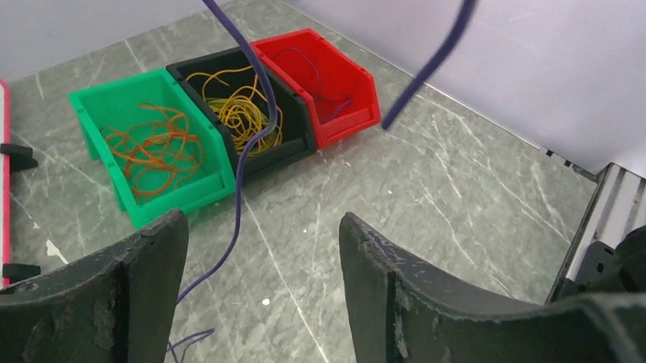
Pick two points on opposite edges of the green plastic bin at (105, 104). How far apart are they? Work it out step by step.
Physical size ≈ 11.8 cm
Edge pixels: (104, 162), (210, 122)
Size in the image = √((210 - 104)² + (162 - 122)²) = 113 px
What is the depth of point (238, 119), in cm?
53.5
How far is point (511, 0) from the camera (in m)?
0.586
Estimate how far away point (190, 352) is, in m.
0.361
